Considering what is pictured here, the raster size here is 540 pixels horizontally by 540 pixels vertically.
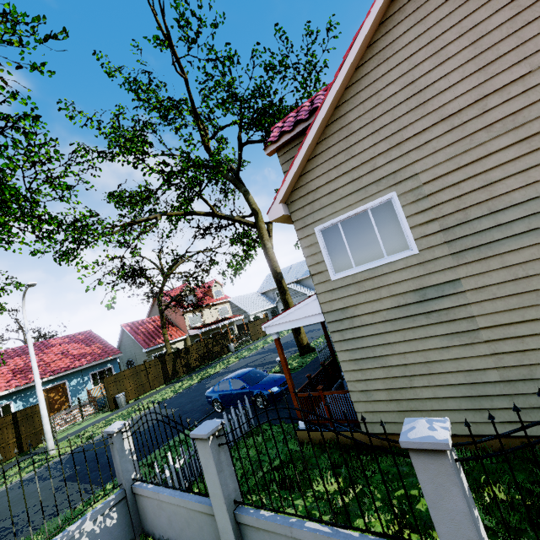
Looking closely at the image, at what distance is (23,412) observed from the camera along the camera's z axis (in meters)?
16.5

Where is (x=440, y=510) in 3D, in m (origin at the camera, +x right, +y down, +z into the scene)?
(1.62, 2.29, 2.57)

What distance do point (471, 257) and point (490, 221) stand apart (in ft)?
2.34

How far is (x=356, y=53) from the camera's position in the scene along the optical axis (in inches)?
226

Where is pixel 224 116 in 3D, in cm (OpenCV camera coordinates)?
(-296, -1009, 1769)

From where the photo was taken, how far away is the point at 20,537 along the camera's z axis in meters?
7.81

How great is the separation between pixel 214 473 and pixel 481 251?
608 cm

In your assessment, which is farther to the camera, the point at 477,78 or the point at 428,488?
the point at 477,78

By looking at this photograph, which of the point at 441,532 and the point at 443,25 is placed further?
the point at 443,25

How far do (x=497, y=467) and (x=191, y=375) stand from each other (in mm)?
23490

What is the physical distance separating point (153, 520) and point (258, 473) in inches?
95.9

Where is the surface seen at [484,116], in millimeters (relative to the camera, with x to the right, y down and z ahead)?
(3871, -2761, 4867)

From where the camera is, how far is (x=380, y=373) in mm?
6219

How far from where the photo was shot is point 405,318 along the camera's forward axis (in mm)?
5840

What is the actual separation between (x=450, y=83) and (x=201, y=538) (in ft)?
31.4

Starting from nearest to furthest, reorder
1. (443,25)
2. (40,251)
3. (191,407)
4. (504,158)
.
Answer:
(504,158) → (443,25) → (191,407) → (40,251)

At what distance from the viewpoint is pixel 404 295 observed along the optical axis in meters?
5.82

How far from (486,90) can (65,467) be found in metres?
19.1

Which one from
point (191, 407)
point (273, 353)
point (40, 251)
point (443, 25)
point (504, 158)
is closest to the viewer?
point (504, 158)

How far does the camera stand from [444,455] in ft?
8.25

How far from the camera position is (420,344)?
571cm

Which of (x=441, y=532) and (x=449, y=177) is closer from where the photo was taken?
(x=441, y=532)

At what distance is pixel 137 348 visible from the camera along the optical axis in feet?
95.6
